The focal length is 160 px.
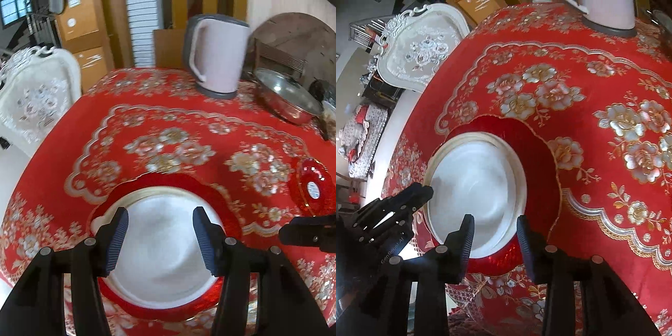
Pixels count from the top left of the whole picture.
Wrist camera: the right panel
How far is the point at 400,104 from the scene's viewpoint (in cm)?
233.8

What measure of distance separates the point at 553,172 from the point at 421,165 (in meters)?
0.286

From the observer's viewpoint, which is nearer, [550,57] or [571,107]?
[571,107]

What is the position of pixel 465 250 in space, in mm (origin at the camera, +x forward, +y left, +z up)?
(82, 22, -48)

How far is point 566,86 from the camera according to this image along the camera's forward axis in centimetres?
20.9

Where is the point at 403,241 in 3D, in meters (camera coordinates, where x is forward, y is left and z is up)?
(0.111, 0.089, -0.066)

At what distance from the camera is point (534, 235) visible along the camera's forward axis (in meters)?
0.092

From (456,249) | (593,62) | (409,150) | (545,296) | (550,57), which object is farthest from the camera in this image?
(409,150)

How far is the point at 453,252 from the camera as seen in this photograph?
0.248ft

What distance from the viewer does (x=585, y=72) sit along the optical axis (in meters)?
0.198

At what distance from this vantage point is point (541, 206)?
0.470 feet

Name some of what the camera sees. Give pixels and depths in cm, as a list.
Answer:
- scalloped red plate (535, 155): 15.8 cm
- white plate (473, 186): 19.3 cm

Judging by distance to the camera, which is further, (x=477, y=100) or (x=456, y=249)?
(x=477, y=100)

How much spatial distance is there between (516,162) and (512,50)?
28.4cm

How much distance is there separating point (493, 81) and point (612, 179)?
10.20 inches

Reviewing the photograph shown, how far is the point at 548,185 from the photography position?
14.6 centimetres

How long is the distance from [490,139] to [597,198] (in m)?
0.142

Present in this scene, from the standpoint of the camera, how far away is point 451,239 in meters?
0.088
